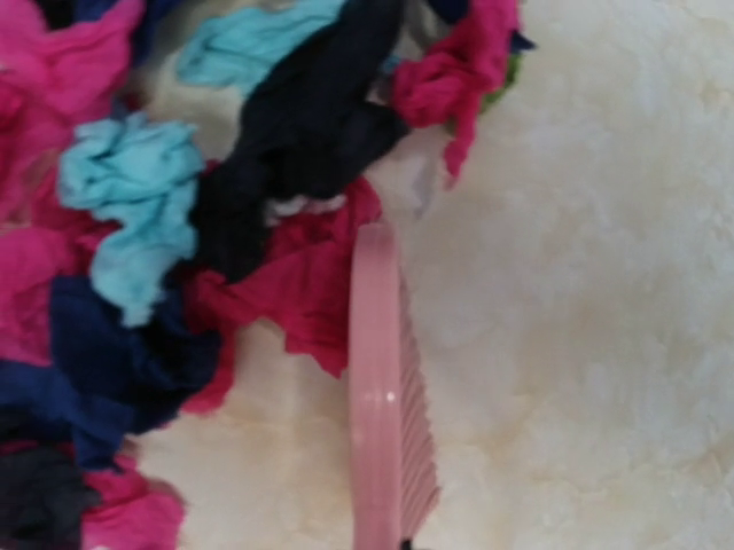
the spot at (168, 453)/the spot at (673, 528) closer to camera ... spot at (168, 453)
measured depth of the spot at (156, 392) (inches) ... 6
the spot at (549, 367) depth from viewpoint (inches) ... 10
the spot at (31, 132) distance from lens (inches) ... 6
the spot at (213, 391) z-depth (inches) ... 7
